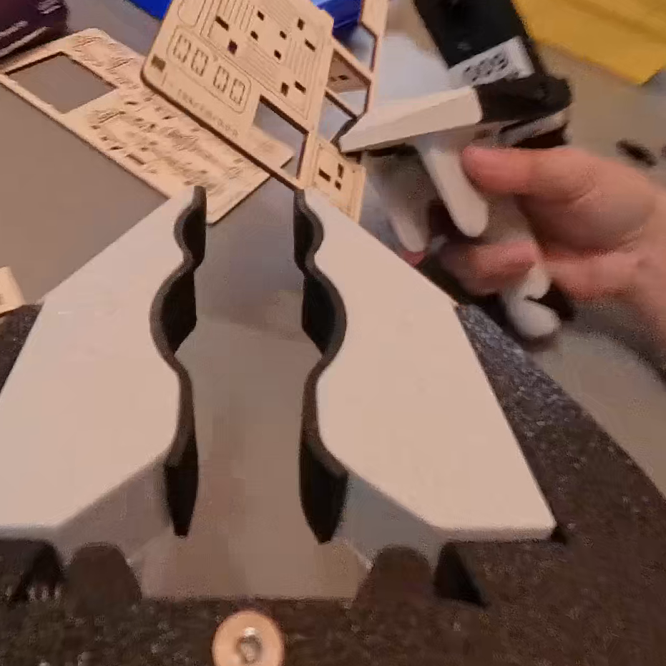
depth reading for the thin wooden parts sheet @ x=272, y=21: 19.3 cm
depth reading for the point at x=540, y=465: 7.8 cm
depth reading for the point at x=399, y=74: 45.8 cm
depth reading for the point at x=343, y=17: 41.8 cm
